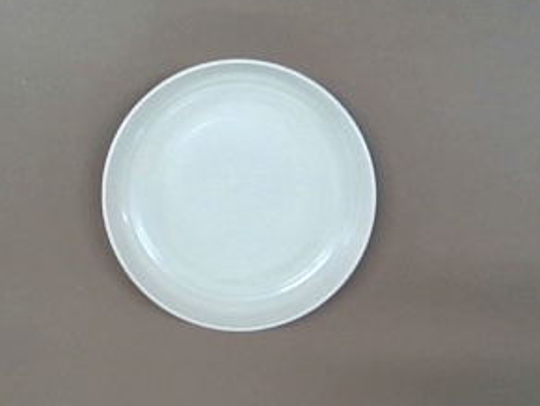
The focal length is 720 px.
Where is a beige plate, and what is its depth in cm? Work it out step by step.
Location: (237, 196)
Endpoints: (101, 196), (377, 196)
Apparent size = 377 - 101 = 276 px
Physical size ≈ 20.0 cm
Distance from the camera = focal length · physical size / apparent size = 720 · 20.0 / 276 = 52.2 cm
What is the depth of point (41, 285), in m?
0.562
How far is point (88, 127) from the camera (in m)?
0.539
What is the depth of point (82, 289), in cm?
56.2
